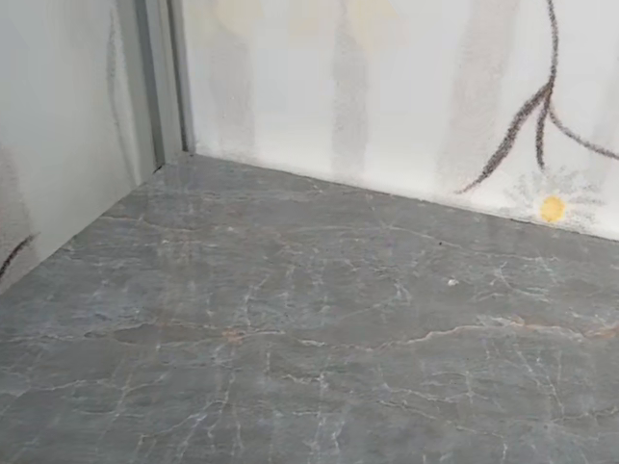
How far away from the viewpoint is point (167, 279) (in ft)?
1.31

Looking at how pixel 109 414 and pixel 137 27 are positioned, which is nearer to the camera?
pixel 109 414

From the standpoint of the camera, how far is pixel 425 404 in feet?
1.02

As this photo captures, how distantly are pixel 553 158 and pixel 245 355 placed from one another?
28.2 centimetres

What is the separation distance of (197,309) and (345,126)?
0.21 meters

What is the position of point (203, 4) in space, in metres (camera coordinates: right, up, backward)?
(-0.070, 0.156, -0.525)

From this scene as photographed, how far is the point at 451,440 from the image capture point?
29.1cm

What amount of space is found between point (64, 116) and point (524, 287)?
12.66 inches

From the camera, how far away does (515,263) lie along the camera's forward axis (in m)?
0.42

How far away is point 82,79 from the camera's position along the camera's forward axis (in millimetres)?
493

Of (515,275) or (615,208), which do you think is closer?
(515,275)

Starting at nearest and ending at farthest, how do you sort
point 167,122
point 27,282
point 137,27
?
point 27,282
point 137,27
point 167,122

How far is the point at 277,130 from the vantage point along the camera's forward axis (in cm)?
54.9

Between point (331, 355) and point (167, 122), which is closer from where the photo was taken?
point (331, 355)

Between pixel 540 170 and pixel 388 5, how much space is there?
0.532 feet

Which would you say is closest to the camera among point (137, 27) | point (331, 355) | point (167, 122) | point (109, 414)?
point (109, 414)

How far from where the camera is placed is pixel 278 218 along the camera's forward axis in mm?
460

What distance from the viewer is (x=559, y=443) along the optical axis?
0.29 m

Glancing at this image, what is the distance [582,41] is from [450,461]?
0.30 metres

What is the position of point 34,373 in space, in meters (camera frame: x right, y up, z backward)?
(-0.123, -0.064, -0.338)

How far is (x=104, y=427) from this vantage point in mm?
308

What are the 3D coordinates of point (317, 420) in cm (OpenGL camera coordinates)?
(0.6, -8.3, -30.6)

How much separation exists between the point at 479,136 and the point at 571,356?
0.20 metres
